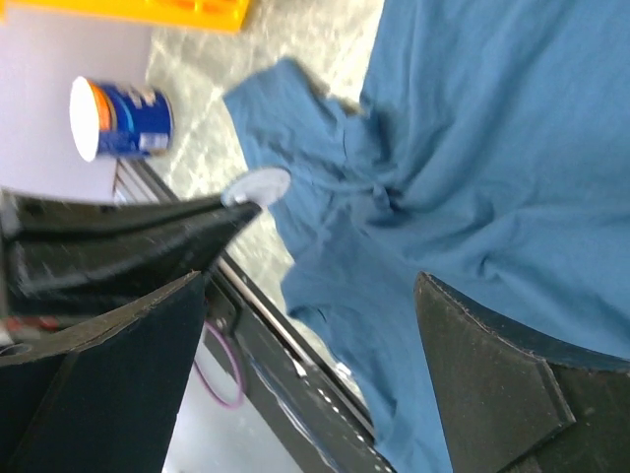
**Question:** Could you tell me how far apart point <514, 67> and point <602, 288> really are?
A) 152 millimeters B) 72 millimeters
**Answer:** A

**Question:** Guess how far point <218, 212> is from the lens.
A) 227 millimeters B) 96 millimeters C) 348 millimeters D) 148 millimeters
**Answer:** A

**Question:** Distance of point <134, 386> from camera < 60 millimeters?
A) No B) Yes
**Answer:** A

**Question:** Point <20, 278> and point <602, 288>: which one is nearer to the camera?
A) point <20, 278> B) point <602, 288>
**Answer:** A

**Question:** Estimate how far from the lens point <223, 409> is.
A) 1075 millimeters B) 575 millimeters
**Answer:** B

